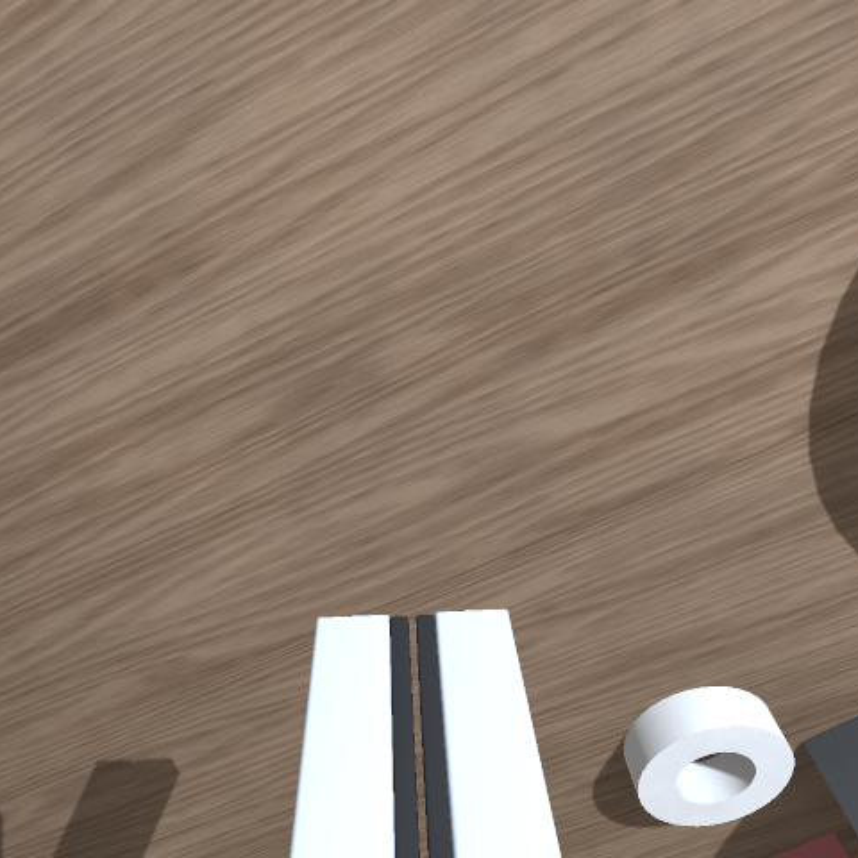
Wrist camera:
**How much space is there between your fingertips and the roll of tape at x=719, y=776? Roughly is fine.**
0.28 meters.

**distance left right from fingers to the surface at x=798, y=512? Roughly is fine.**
Right: 0.14 meters.

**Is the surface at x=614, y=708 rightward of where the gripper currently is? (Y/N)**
Y.

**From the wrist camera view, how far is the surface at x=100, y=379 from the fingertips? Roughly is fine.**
0.16 meters.

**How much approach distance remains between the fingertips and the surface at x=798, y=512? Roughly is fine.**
0.12 meters.

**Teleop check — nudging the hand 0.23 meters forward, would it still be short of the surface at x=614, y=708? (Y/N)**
N.

